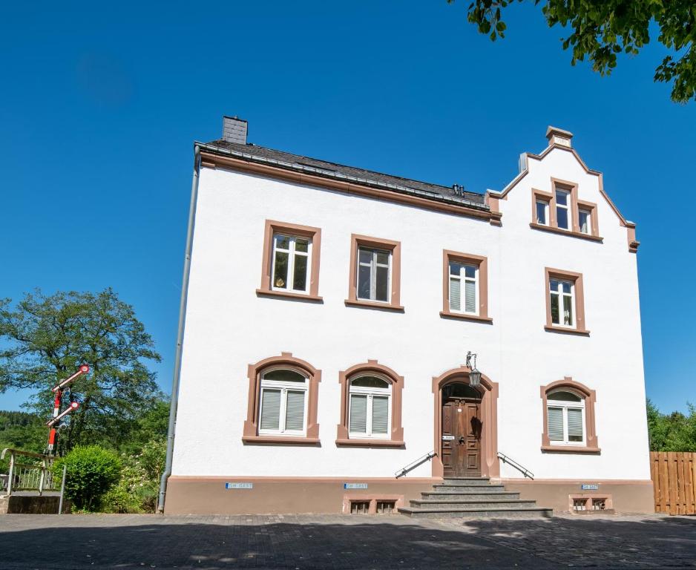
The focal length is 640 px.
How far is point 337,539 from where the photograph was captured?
10.7 meters

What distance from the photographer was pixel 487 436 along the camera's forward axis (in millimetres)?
16484

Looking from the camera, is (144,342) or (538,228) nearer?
(538,228)

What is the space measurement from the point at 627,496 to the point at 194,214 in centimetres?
1388

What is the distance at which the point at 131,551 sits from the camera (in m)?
8.90

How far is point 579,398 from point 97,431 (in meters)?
26.2

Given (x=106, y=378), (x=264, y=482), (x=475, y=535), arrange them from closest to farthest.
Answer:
1. (x=475, y=535)
2. (x=264, y=482)
3. (x=106, y=378)

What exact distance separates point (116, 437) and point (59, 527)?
25468mm

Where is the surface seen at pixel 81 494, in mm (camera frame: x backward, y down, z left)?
(-13766, 4539, 5760)

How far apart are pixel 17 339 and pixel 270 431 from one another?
25119 mm

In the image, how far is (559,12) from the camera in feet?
27.8

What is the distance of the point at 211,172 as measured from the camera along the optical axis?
1503cm

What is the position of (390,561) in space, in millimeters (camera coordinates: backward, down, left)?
(-9000, 3913, -604)

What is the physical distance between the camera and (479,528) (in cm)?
1247

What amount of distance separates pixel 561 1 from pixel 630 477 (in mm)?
14100

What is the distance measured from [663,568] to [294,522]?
654 cm

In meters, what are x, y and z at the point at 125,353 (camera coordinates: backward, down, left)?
(-35.75, 3.86, 12.54)

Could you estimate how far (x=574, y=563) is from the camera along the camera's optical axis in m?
9.37

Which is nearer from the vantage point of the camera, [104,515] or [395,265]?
[104,515]

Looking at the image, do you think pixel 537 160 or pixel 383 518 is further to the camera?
pixel 537 160

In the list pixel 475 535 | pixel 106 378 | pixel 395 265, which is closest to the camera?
pixel 475 535

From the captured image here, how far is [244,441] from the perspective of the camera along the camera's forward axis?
13.9 m

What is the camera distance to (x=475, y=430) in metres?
16.6
